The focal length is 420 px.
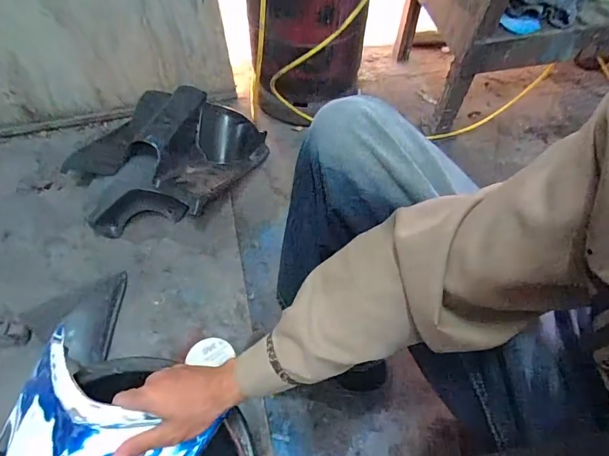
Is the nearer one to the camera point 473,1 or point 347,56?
point 473,1

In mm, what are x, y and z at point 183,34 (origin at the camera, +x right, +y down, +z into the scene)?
(-322, -513, 1104)

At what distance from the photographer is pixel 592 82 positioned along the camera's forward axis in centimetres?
128.4

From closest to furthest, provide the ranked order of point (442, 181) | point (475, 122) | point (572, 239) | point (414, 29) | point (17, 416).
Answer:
point (572, 239) → point (442, 181) → point (17, 416) → point (475, 122) → point (414, 29)

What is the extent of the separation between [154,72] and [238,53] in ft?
0.980

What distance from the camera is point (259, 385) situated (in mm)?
447

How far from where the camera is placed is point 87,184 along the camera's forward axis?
100.6 centimetres

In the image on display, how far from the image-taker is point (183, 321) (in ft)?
2.776

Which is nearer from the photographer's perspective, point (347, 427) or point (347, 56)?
point (347, 427)

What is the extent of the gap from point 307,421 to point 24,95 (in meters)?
1.103

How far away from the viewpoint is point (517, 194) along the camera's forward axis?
32.5cm

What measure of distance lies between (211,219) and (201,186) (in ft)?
0.259

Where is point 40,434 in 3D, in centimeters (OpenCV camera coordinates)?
(-29.8, 23.3, 46.9)

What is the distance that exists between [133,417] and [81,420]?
0.056 metres

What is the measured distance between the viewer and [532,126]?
1196 mm

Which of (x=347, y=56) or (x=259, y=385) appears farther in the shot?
(x=347, y=56)

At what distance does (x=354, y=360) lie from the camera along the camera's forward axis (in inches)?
16.75

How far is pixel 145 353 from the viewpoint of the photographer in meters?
0.811

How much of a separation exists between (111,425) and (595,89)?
1528mm

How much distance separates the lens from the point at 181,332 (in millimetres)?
831

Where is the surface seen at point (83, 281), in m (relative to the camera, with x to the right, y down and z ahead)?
(-0.465, 0.112, 0.875)

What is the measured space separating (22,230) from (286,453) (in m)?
0.791

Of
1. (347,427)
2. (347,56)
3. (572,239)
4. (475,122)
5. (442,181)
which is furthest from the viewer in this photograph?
(475,122)
